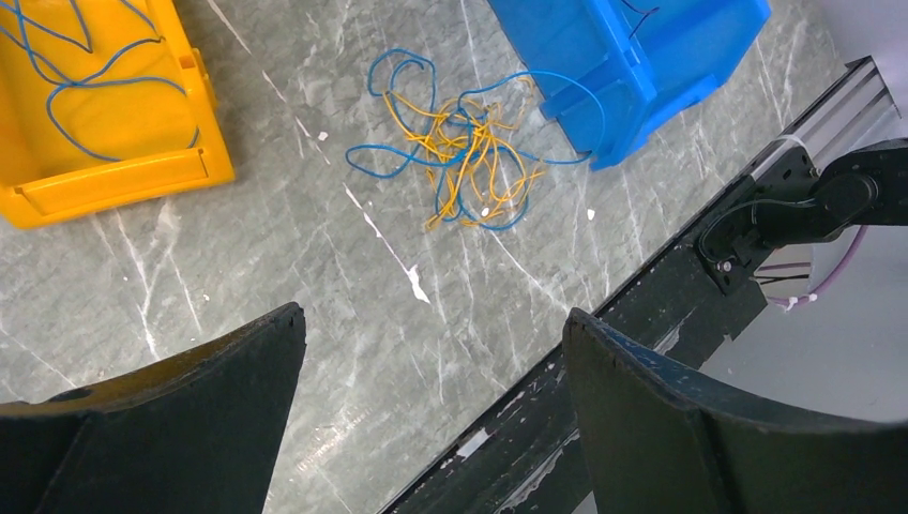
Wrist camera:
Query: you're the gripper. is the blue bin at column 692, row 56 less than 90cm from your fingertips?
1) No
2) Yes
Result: 2
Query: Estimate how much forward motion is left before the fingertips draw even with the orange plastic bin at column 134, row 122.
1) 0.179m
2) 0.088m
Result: 1
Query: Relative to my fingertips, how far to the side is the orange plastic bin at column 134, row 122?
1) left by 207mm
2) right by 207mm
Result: 1
